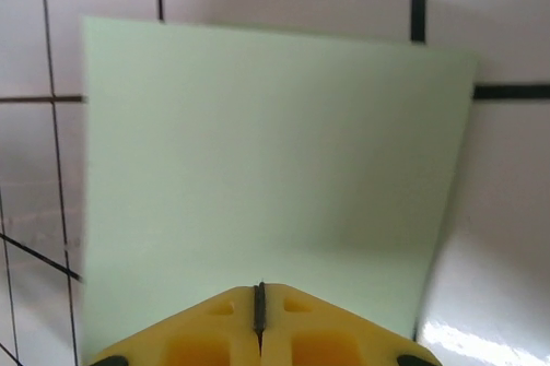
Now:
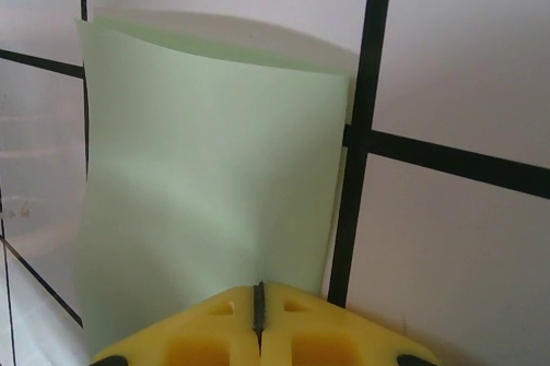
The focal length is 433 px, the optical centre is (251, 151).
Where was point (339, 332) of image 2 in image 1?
on the gripper
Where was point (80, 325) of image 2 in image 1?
hidden
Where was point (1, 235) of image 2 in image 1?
[65, 269]
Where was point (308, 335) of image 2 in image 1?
on the gripper
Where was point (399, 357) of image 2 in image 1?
on the gripper
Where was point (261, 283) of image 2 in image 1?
on the gripper
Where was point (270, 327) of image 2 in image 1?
on the gripper
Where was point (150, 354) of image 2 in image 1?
on the gripper
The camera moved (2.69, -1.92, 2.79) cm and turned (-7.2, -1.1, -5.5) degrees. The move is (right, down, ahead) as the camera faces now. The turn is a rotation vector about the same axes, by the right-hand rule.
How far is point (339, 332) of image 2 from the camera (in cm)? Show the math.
In image 1: it moves with the camera, so can't triangulate
Depth ≈ 7.0 cm
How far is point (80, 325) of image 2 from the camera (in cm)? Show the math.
In image 1: hidden, so can't triangulate
Depth ≈ 17.4 cm
